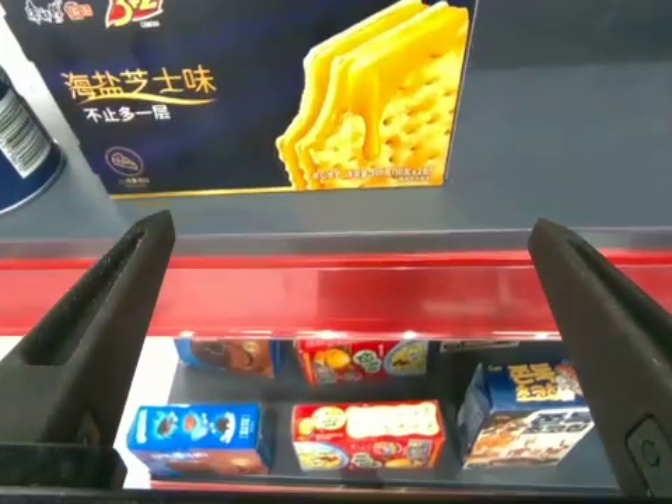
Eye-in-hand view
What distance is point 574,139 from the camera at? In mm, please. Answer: 231 millimeters
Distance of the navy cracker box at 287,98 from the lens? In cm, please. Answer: 17.7 centimeters
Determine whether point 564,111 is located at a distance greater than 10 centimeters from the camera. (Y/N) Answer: Y
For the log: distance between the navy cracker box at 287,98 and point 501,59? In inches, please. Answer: 6.5 inches
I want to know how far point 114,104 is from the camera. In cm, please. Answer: 18.7 centimeters
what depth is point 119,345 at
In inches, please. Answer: 3.6 inches
